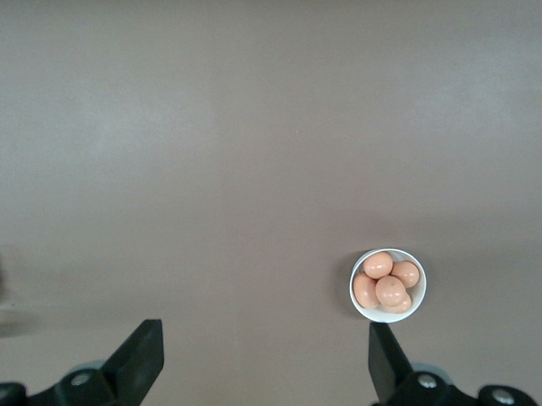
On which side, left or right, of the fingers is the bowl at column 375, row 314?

right

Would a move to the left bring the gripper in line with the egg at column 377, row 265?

No

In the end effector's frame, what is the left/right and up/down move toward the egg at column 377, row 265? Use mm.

143 right, 80 down

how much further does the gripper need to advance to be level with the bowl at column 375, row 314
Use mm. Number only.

363

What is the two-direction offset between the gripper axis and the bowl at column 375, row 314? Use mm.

144 right, 158 down

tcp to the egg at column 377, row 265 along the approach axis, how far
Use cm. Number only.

35.9

